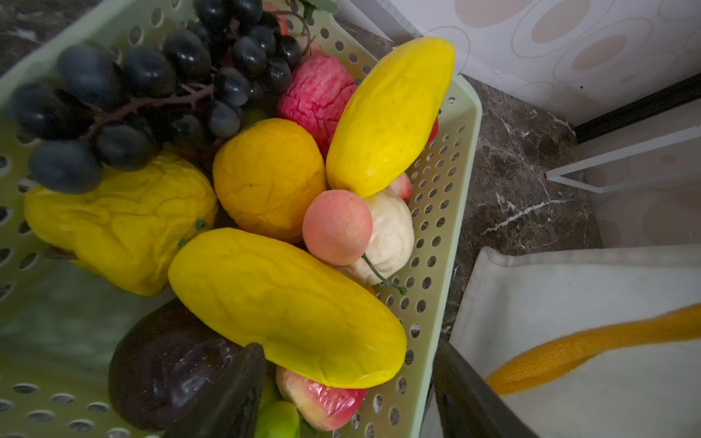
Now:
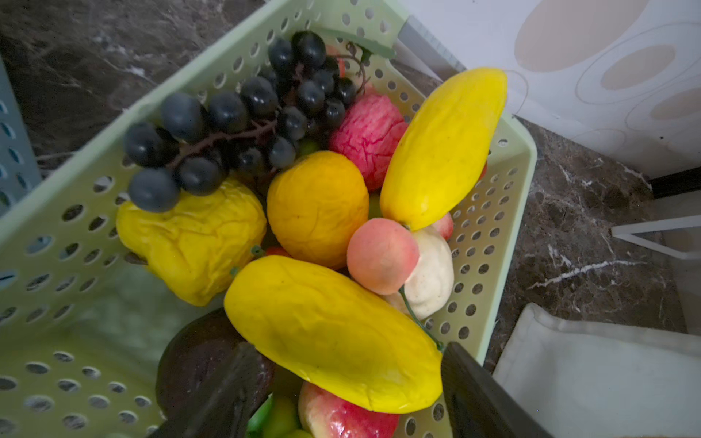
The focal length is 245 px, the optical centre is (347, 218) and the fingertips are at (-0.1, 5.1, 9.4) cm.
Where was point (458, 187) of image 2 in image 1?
[402, 153]
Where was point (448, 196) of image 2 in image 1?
[392, 162]
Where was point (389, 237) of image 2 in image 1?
[344, 208]
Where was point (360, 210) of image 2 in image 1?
[317, 175]
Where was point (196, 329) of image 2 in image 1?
[145, 325]
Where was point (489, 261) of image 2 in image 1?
[445, 214]
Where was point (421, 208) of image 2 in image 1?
[366, 174]
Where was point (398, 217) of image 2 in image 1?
[342, 184]
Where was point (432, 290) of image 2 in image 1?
[394, 249]
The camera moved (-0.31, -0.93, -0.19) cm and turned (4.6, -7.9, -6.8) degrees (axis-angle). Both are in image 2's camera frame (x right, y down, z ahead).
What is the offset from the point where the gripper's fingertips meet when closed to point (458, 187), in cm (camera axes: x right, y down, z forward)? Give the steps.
In image 1: (402, 153)
Lens distortion: small, but non-square pixels can throw off triangulation
Depth ≈ 14.2 cm
Right of the camera = (x - centre x) × depth / focal length = (458 - 347) × 14.2 / 245 = 6.4 cm
Down from the camera = (y - centre y) × depth / focal length = (187 - 218) × 14.2 / 245 = -1.8 cm
From the fingertips = (right, down, depth) - fingertips = (6.4, -1.8, 14.2) - (-0.1, 5.1, 9.4) = (6.5, -6.9, 4.8) cm
If I closed now, would that point be between the fingertips? no
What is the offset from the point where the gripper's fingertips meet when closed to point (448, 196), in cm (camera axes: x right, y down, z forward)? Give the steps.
In image 1: (392, 162)
Lens distortion: small, but non-square pixels can throw off triangulation
Depth ≈ 14.1 cm
Right of the camera = (x - centre x) × depth / focal length = (448 - 347) × 14.1 / 245 = 5.8 cm
Down from the camera = (y - centre y) × depth / focal length = (196 - 218) × 14.1 / 245 = -1.3 cm
From the fingertips = (right, down, depth) - fingertips = (5.8, -1.3, 14.1) - (-0.1, 5.1, 9.4) = (5.9, -6.4, 4.7) cm
If I closed now, would that point be between the fingertips? no
